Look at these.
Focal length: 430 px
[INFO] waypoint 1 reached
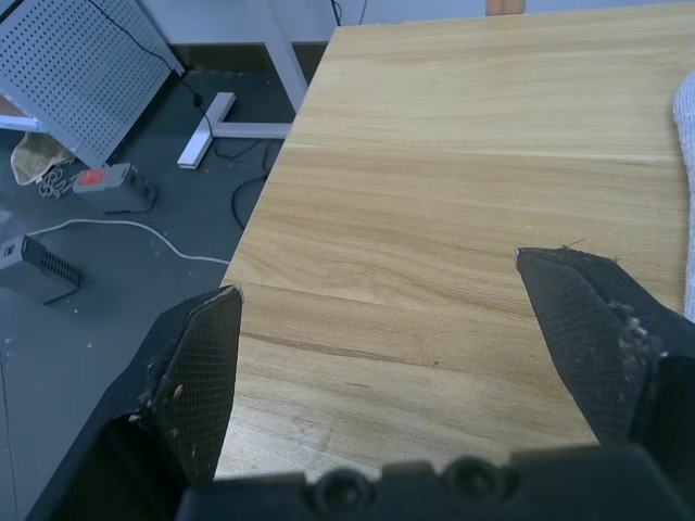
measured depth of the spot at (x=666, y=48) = 232 mm
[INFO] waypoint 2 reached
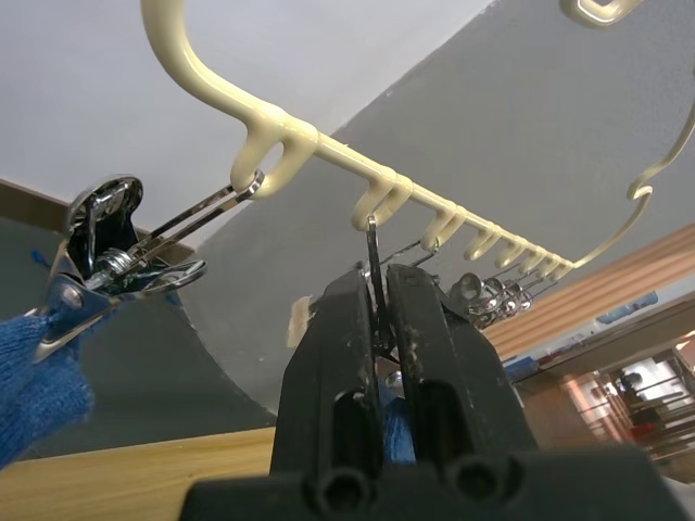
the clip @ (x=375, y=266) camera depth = 110 mm
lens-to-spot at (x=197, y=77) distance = 87 mm
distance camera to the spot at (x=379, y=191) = 131 mm
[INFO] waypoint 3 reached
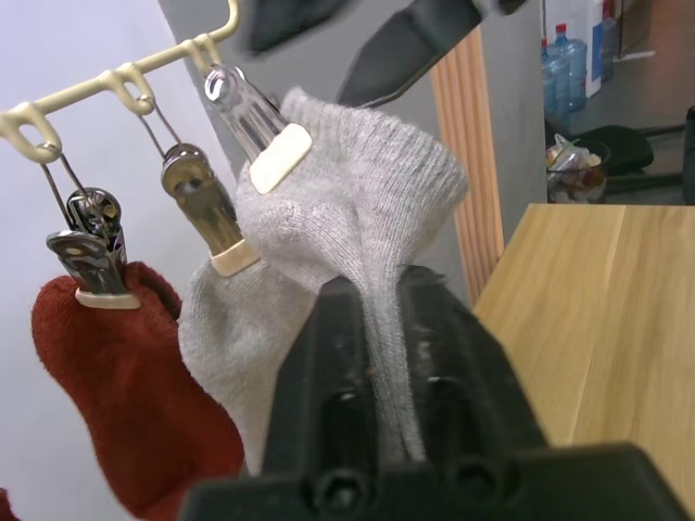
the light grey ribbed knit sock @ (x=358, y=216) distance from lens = 98 mm
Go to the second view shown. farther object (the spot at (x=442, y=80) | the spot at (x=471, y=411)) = the spot at (x=442, y=80)
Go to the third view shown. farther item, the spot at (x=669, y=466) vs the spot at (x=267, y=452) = the spot at (x=669, y=466)
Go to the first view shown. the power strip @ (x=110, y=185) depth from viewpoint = 1156 mm
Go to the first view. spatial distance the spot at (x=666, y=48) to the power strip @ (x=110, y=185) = 1240 mm
